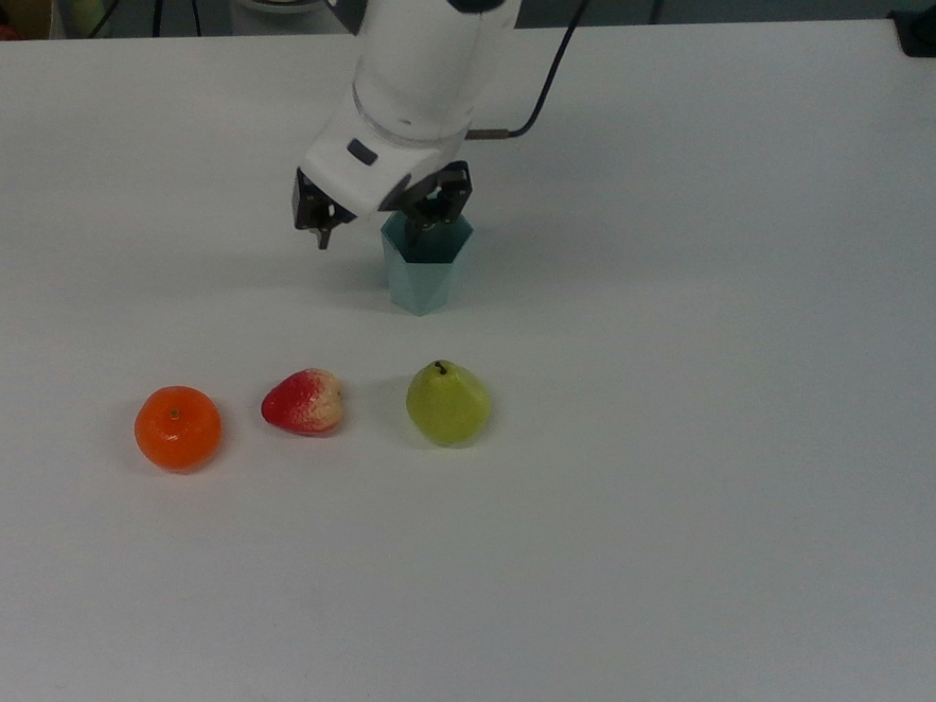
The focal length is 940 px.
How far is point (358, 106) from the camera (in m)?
0.638
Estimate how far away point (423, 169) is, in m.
0.654
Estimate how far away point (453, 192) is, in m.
0.773
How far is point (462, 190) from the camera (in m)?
0.764
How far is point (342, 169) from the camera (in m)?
0.635
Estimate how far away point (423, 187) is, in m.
0.710
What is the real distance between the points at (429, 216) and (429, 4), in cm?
29.5
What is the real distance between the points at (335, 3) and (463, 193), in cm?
21.1
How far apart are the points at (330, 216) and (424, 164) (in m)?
0.155
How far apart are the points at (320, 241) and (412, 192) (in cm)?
14.3
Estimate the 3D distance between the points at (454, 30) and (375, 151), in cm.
12.0
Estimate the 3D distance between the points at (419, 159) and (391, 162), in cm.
1.9
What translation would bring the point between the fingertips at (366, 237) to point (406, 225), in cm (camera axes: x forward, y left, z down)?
0.1, -3.6, -1.1
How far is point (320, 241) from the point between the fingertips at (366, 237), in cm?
4.5
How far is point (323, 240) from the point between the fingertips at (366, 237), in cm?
4.6
